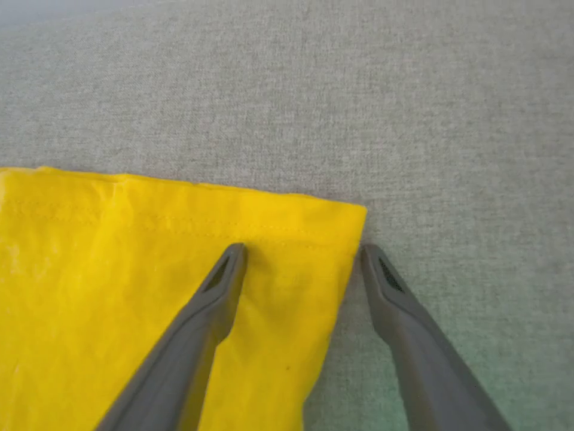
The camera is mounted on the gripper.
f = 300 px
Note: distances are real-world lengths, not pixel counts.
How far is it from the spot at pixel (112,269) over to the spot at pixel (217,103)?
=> 7.8 centimeters
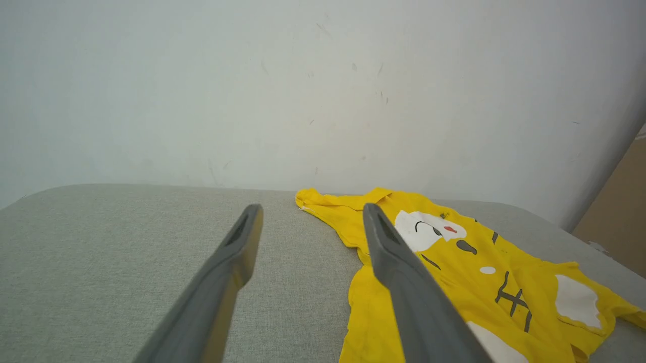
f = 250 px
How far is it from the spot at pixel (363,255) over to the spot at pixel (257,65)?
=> 43.8 centimeters
